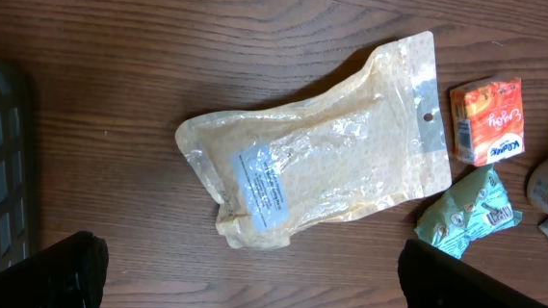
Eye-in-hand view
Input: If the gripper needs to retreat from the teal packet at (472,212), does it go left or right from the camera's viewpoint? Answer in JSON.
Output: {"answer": "left"}
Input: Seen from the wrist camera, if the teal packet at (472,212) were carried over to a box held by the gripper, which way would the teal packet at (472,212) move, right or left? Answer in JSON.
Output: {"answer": "left"}
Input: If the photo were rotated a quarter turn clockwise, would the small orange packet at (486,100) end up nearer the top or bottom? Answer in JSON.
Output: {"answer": "bottom"}
